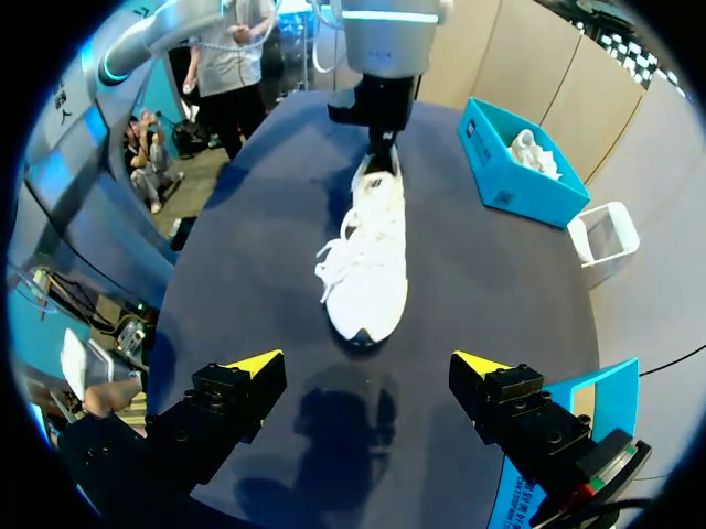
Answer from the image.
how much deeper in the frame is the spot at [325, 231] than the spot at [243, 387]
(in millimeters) My estimate is 339mm.
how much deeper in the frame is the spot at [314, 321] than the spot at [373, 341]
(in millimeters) My estimate is 100mm.
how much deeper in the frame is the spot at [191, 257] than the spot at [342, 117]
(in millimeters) My estimate is 100mm.
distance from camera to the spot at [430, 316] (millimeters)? The camera is 355mm from the spot at [430, 316].
